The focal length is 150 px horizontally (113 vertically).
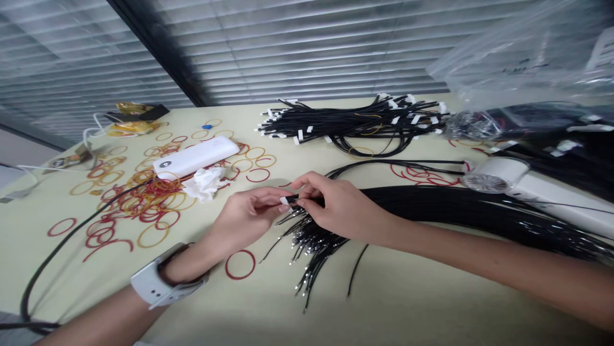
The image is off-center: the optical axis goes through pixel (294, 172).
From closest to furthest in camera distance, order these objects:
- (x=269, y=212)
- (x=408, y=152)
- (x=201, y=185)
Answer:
(x=269, y=212) < (x=201, y=185) < (x=408, y=152)

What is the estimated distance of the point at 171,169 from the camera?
26.4 centimetres

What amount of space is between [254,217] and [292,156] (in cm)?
16.7

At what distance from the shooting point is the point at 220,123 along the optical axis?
407 millimetres

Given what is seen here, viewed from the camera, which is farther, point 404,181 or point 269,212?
point 404,181

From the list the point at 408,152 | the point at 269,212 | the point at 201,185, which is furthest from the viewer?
the point at 408,152

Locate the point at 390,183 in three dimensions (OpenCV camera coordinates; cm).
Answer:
(14.5, 2.3, 22.8)

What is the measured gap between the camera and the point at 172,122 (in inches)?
17.40

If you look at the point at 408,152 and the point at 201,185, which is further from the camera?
the point at 408,152

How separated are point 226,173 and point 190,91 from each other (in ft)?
1.324

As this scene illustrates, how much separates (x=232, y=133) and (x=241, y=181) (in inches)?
7.48

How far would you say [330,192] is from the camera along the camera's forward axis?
15.1cm

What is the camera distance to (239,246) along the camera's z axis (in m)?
0.151

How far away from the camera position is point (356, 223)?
0.464 ft

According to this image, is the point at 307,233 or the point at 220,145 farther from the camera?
the point at 220,145

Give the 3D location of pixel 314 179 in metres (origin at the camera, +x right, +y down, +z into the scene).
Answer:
(0.021, 0.011, 0.170)

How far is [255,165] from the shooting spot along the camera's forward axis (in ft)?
0.943

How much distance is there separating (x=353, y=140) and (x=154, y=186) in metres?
0.389

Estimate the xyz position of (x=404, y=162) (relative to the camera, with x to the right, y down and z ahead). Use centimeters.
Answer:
(18.3, -2.1, 25.2)

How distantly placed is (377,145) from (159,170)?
15.77 inches

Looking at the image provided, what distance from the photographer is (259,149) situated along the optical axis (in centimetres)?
31.8

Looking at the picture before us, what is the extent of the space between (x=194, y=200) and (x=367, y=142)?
341mm

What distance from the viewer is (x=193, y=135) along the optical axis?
0.383 metres
